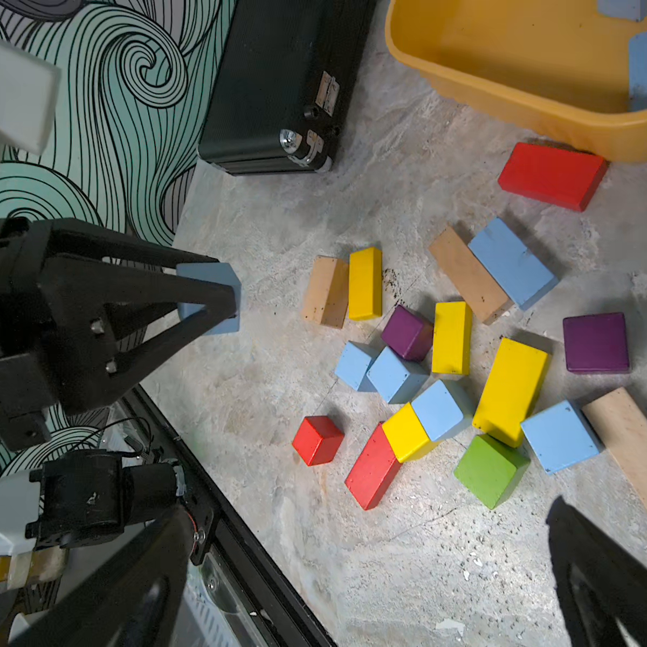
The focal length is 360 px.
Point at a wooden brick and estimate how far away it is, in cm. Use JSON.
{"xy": [324, 308], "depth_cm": 33.5}
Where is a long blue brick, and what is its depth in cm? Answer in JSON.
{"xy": [500, 250], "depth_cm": 25.6}
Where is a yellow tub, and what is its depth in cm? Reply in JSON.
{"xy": [529, 59], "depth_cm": 27.8}
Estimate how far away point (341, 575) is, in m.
0.310
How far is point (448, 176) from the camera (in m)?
0.310
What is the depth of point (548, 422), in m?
0.207
